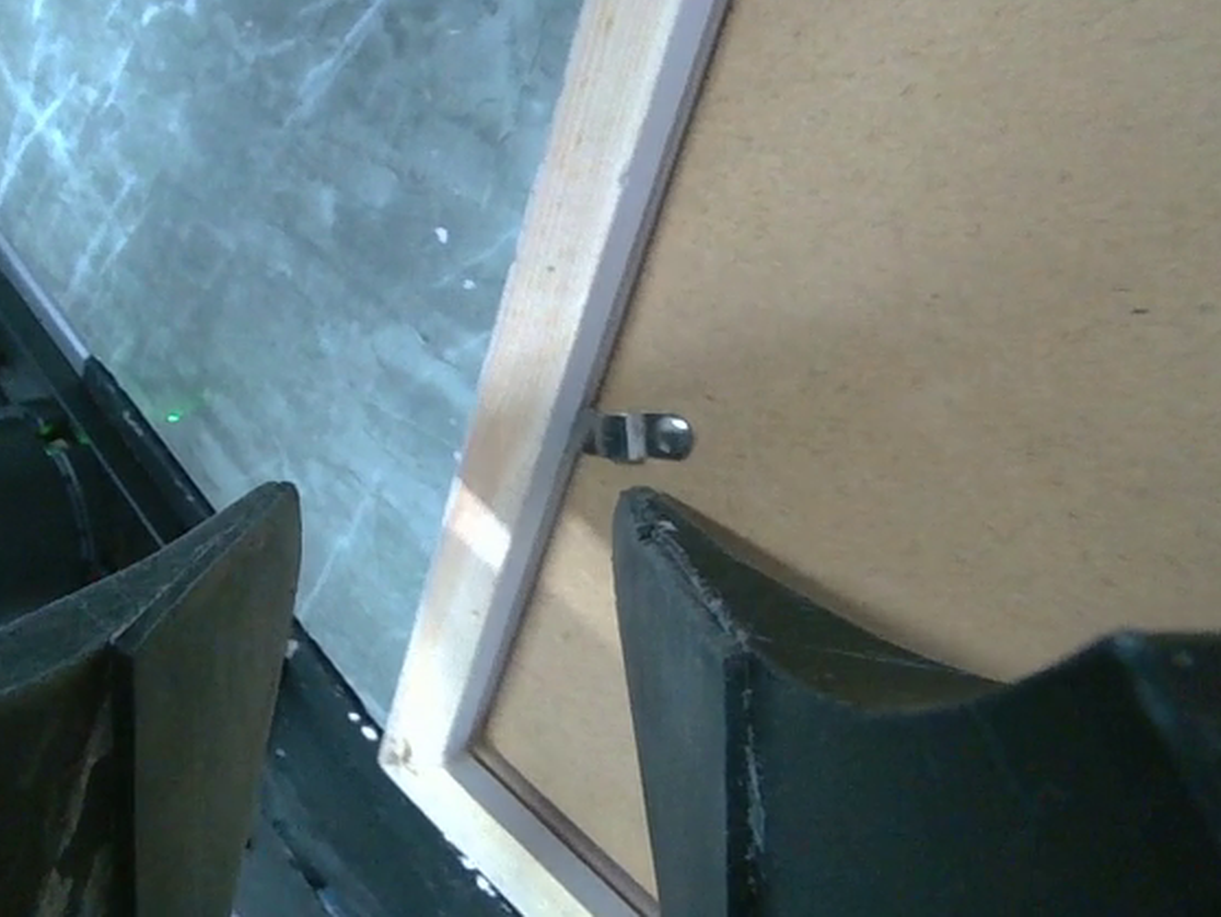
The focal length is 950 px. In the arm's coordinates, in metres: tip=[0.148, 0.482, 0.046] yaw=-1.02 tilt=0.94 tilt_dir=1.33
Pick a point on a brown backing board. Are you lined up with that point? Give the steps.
Brown backing board: at (1014, 324)
Where the gripper would land if it went straight down: (556, 470)
Error right in the picture ≈ 0.068 m
Error up in the picture ≈ 0.034 m
Picture right, in the arm's axes = (cos(yaw), sin(yaw)) = (cos(-1.02), sin(-1.02)) = (0.523, -0.852)
Picture up, in the arm's axes = (-sin(yaw), cos(yaw)) = (0.852, 0.523)
Move = error right · picture right + error up · picture up = 0.068 · (0.523, -0.852) + 0.034 · (0.852, 0.523) = (0.065, -0.040) m
New position = tip + move = (0.148, 0.482) + (0.065, -0.040) = (0.213, 0.442) m
Distance to move = √(0.065² + (-0.040)²) = 0.076 m
Lined up (within 0.02 m)? 0.076 ≥ 0.02, so no
